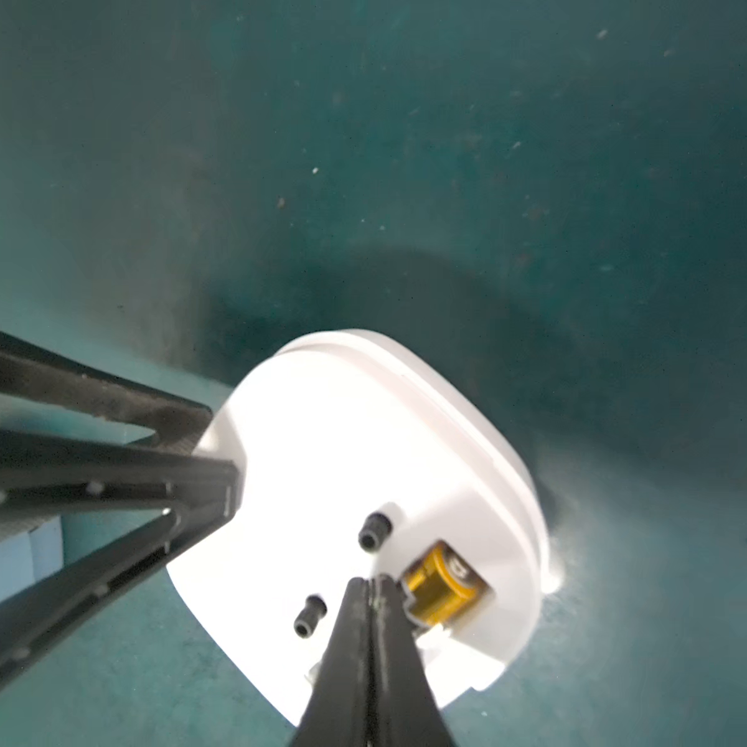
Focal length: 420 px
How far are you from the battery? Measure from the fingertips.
20 millimeters
